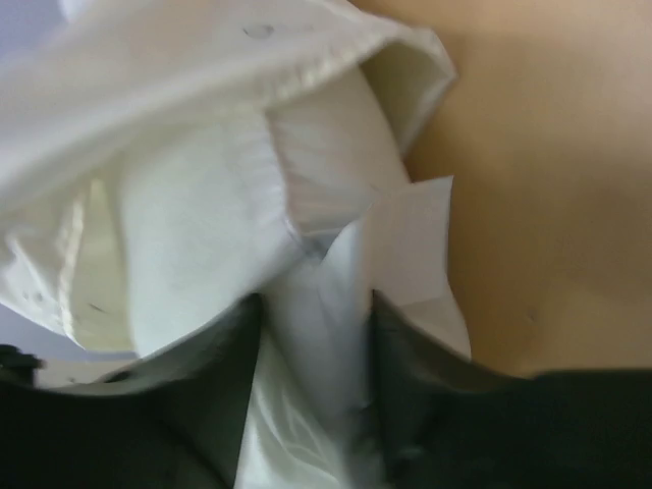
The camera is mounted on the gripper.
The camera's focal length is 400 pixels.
* **depth to the spot at (566,138):** 6.4 in.
* **the spot at (437,75) depth value:** 8.1 in.
* **distance camera to the spot at (603,144):** 6.0 in.
* **which farther the spot at (288,71) vs the spot at (276,424):** The spot at (288,71).
* **the spot at (215,146) or the spot at (306,401) nearer camera:** The spot at (306,401).
* **range the spot at (306,401) to the spot at (276,424):** 0.4 in.
